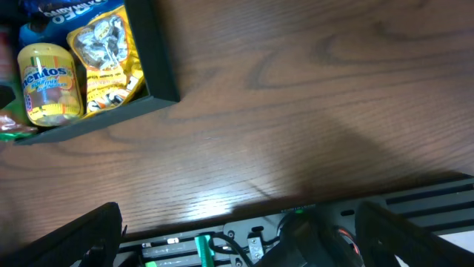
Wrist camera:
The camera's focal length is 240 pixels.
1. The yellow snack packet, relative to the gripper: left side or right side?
left
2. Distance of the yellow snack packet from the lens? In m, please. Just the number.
0.300
